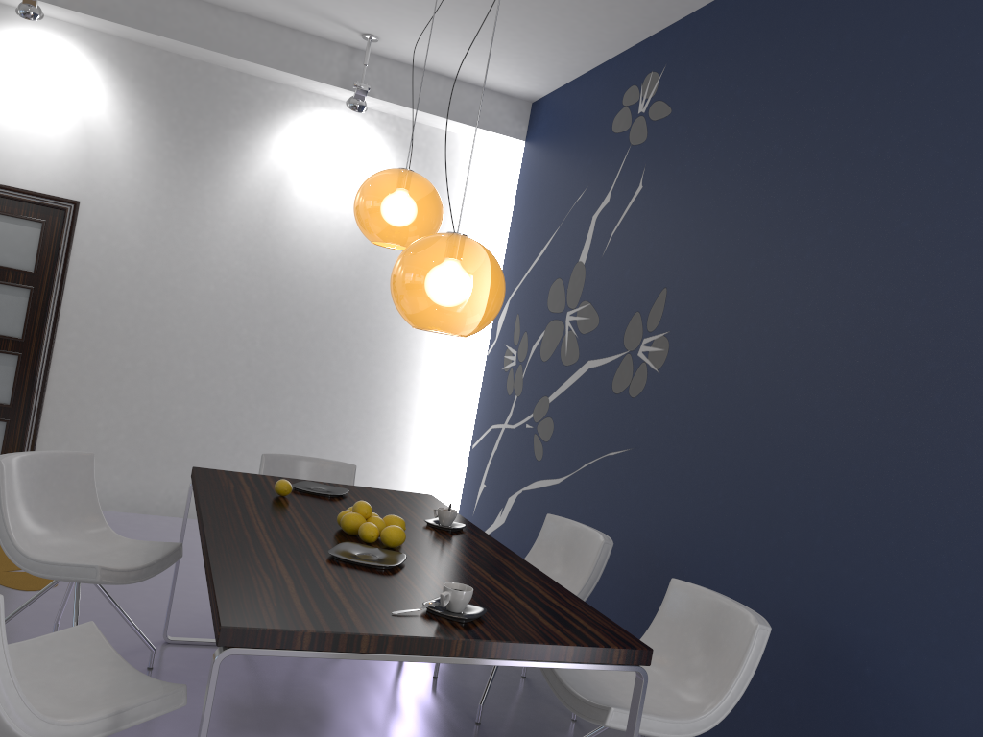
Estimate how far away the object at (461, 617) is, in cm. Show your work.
Edge pixels: (426, 606), (484, 614)
Actual size ≈ 15.7 cm
Size in the image = √((484 - 426)² + (614 - 606)²) = 59 px
Focal length ≈ 850 px
Depth = focal length · actual size / size in the image = 850 · 15.7 / 59 = 226.2 cm
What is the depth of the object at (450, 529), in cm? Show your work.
Edge pixels: (425, 519), (465, 526)
Actual size ≈ 16.6 cm
Size in the image = √((465 - 425)² + (526 - 519)²) = 41 px
Depth = focal length · actual size / size in the image = 850 · 16.6 / 41 = 344.1 cm
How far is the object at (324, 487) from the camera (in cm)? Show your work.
Edge pixels: (291, 484), (347, 494)
Actual size ≈ 24.8 cm
Size in the image = √((347 - 291)² + (494 - 484)²) = 57 px
Depth = focal length · actual size / size in the image = 850 · 24.8 / 57 = 369.8 cm
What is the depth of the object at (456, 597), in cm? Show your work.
Edge pixels: (440, 594), (472, 594)
Actual size ≈ 8.7 cm
Size in the image = 472 - 440 = 32 px
Depth = focal length · actual size / size in the image = 850 · 8.7 / 32 = 231.1 cm
